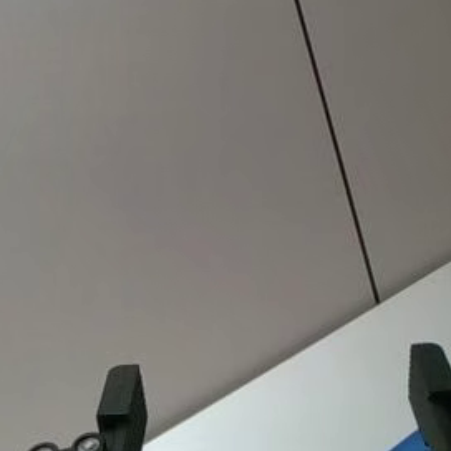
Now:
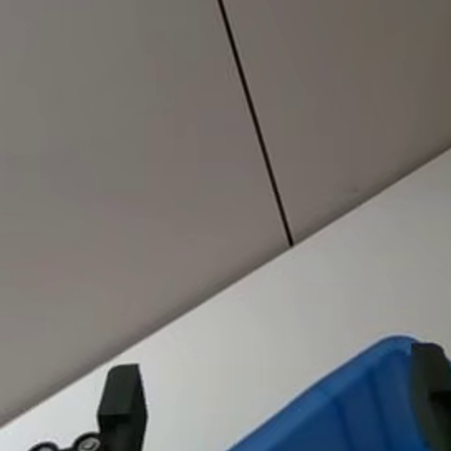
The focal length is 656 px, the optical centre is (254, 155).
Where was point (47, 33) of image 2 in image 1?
[162, 102]
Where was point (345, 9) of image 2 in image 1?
[429, 78]
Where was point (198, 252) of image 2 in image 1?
[288, 306]
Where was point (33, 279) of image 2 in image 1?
[140, 325]
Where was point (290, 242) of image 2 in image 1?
[377, 300]
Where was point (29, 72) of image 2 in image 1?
[145, 136]
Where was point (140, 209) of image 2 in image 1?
[237, 263]
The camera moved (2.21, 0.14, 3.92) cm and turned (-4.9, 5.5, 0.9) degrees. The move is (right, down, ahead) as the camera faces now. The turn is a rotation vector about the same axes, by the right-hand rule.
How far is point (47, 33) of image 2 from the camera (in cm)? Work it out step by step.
Match in image 1: (162, 102)
Lens distortion: small
Without the rotation = (162, 102) rotated by (4.9, -5.5, -0.9) degrees = (94, 45)
Disparity in x = 94 - 47 = 47 px
Pixels from centre = 94 - 254 = -160 px
Depth = (focal length * move right - pixels from centre * move ahead) / disparity = (656 * 2.21 - (-160) * 3.92) / 47 = (1449.76 - (-627.2)) / 47 = 2076.96 / 47 = 44.2 cm
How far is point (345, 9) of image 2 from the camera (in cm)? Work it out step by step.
Match in image 1: (429, 78)
Lens distortion: small
Without the rotation = (429, 78) rotated by (4.9, -5.5, -0.9) degrees = (363, 20)
Disparity in x = 363 - 345 = 18 px
Pixels from centre = 363 - 254 = 109 px
Depth = (focal length * move right - pixels from centre * move ahead) / disparity = (656 * 2.21 - 109 * 3.92) / 18 = (1449.76 - 427.28) / 18 = 1022.48 / 18 = 56.8 cm
